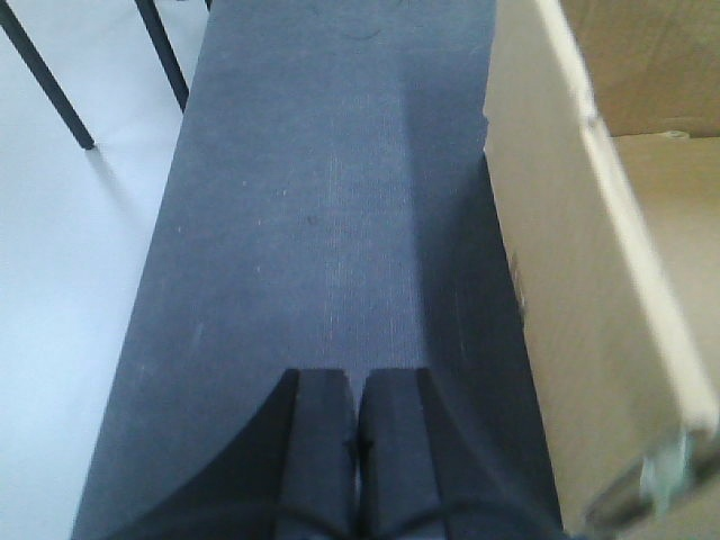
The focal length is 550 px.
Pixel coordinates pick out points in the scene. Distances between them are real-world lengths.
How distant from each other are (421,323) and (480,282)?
58 mm

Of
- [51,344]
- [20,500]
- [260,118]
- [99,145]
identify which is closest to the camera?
[260,118]

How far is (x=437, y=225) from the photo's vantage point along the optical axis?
46.3cm

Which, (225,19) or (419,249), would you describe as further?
(225,19)

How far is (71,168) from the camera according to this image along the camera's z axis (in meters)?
1.719

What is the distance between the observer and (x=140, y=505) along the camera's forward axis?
35.6cm

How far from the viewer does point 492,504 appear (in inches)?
2.67

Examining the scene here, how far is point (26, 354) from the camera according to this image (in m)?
1.363

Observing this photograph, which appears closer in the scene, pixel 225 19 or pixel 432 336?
pixel 432 336

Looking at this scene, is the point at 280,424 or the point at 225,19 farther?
the point at 225,19

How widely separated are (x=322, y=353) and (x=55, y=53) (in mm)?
2088

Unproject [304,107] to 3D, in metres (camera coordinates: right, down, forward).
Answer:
(-0.043, -0.139, 0.564)

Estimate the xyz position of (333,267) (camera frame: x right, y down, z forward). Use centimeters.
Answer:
(-1.1, 1.8, 44.7)

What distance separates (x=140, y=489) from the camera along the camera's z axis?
1.186 ft

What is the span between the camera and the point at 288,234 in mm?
470

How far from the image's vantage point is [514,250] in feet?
1.346

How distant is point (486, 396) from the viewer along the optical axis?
37.5 cm

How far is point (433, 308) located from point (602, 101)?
0.716 ft

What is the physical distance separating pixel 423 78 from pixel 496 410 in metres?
0.348

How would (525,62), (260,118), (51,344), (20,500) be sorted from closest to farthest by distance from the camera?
1. (525,62)
2. (260,118)
3. (20,500)
4. (51,344)

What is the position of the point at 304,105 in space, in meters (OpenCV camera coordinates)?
(-0.044, -0.142, 0.566)

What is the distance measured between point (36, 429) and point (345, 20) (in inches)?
42.61

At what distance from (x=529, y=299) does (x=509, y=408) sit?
0.073 m
